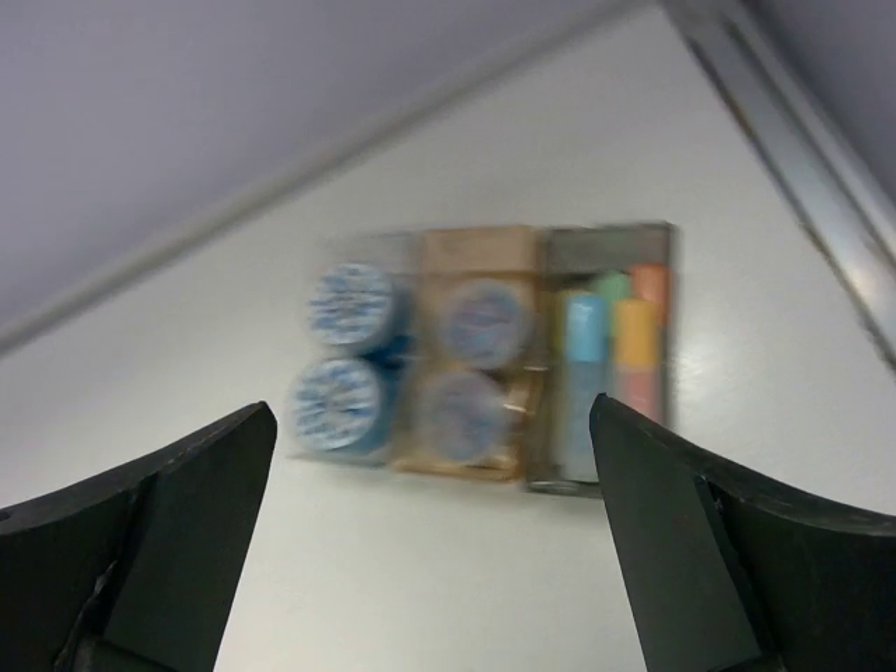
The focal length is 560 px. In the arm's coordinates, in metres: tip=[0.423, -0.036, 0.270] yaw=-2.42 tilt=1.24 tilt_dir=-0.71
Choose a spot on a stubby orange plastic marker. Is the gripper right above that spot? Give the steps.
Stubby orange plastic marker: pixel (636, 328)
Going straight down, the gripper lands at: (566, 475)
Error right in the picture ≈ 0.047 m
Error up in the picture ≈ 0.084 m
Picture right, in the arm's axes = (cos(yaw), sin(yaw)) = (cos(-2.42), sin(-2.42)) = (-0.751, -0.661)
Picture up, in the arm's axes = (-sin(yaw), cos(yaw)) = (0.661, -0.751)
Move = error right · picture right + error up · picture up = 0.047 · (-0.751, -0.661) + 0.084 · (0.661, -0.751) = (0.020, -0.094) m
New position = tip + move = (0.423, -0.036) + (0.020, -0.094) = (0.443, -0.130) m
Distance to move = √(0.020² + (-0.094)²) = 0.096 m
Lined up (within 0.02 m)? 0.096 ≥ 0.02, so no
